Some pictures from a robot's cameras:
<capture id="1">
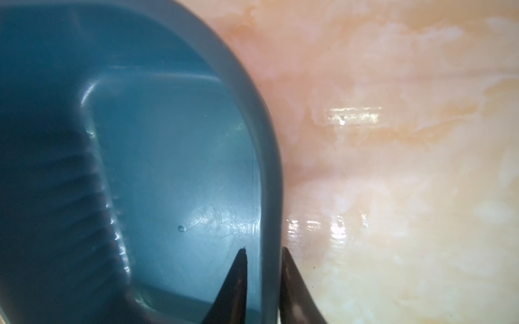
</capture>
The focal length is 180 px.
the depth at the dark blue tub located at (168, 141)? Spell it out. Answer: Five inches.
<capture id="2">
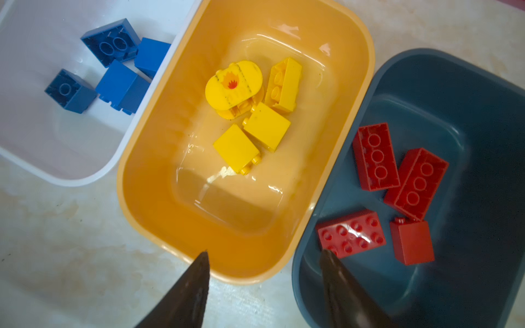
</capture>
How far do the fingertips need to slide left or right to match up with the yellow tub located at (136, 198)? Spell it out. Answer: Four inches to the left.
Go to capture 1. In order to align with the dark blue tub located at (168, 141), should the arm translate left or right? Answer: Left.
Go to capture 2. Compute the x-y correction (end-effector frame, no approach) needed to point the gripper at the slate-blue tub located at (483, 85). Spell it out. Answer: Eight inches to the right and three inches up.
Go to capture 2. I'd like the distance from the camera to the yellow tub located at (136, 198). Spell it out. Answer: Six inches.
